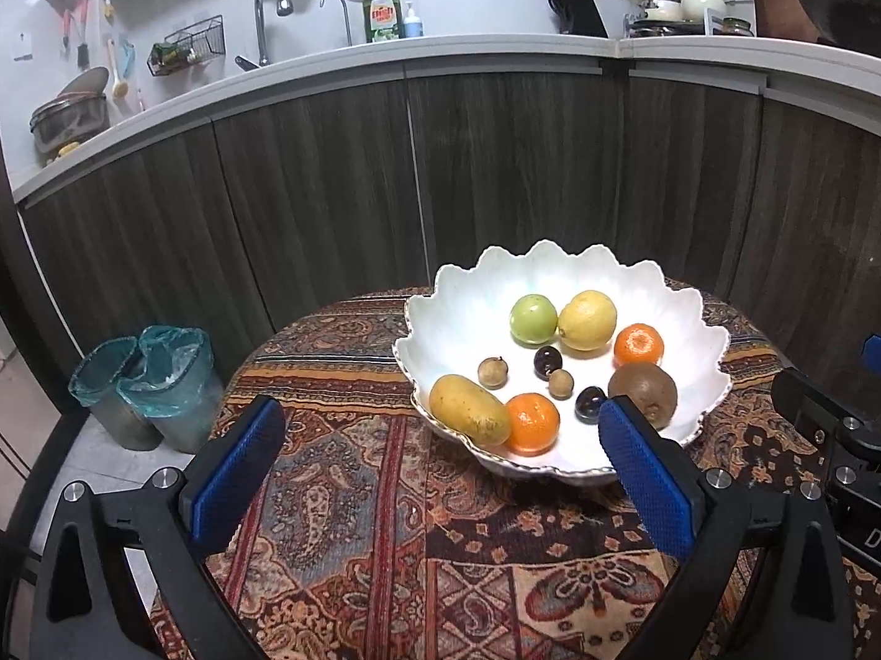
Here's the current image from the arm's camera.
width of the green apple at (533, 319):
0.05 m
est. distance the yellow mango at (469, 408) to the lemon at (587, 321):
0.15 m
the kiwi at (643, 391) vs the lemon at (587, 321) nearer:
the kiwi
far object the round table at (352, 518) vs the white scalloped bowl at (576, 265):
the white scalloped bowl
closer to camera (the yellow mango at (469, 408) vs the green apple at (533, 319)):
the yellow mango
